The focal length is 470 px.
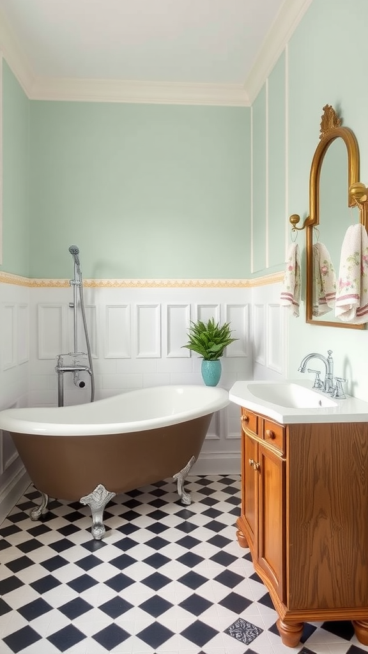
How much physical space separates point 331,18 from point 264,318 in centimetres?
189

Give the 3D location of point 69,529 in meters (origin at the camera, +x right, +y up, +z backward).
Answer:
(-0.69, -1.21, -2.85)

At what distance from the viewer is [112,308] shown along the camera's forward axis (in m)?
3.80

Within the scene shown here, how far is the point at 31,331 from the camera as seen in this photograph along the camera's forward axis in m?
3.73

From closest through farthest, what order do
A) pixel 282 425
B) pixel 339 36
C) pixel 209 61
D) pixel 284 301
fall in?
pixel 282 425 < pixel 339 36 < pixel 284 301 < pixel 209 61

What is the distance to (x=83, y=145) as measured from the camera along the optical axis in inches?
148

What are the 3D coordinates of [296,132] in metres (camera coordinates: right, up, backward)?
(0.66, 1.15, -2.79)

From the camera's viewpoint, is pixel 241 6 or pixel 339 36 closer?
pixel 339 36

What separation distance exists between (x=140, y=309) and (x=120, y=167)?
1.15 metres

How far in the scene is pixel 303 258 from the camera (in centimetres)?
268

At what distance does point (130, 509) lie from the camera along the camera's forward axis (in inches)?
123

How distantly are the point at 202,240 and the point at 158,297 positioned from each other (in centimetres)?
58

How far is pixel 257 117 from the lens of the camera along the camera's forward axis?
3.66m

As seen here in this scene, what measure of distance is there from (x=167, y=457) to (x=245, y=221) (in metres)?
2.02

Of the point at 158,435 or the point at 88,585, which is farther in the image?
the point at 158,435

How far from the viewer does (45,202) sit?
3746mm

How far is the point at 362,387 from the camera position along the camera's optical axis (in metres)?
2.02

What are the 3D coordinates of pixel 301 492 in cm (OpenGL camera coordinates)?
(46, -64, -183)

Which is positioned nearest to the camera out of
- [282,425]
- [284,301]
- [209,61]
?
[282,425]

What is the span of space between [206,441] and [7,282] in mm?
1950

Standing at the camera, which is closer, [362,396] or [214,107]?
[362,396]

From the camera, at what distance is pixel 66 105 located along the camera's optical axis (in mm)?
3732

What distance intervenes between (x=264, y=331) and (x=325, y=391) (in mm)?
1374
